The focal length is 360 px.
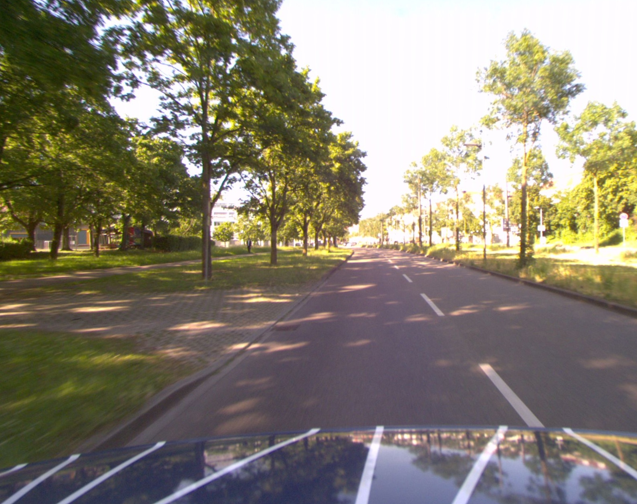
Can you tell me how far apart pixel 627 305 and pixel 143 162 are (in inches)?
1155

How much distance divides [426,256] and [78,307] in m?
25.4

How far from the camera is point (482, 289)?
10.9 meters

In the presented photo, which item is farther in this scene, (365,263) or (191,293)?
(365,263)

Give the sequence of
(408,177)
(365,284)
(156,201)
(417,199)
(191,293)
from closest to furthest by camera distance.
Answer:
(191,293)
(365,284)
(156,201)
(408,177)
(417,199)

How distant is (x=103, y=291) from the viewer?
41.1ft

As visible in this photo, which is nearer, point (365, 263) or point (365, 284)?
point (365, 284)

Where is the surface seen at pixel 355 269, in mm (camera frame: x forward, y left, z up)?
(21026, -2286, -989)

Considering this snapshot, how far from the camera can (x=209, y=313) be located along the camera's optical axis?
9.13 meters

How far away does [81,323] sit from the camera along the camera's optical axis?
8.45 m

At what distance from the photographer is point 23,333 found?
7871mm

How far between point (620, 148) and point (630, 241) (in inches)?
796

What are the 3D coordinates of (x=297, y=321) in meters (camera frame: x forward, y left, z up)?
(8.15, 0.38, -1.51)

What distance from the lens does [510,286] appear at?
11.1 metres

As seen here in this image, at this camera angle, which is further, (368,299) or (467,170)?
(467,170)

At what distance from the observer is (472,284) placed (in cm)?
1225

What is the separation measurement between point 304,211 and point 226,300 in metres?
20.5

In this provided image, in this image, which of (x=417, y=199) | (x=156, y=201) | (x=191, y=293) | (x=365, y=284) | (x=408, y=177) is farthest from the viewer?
(x=417, y=199)

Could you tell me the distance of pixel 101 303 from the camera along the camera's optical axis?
35.1ft

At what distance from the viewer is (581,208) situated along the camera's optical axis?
4463 cm

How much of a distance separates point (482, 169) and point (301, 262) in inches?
507

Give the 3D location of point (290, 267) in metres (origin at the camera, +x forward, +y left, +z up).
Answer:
(20.69, 1.33, -0.84)

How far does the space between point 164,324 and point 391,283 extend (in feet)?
26.4
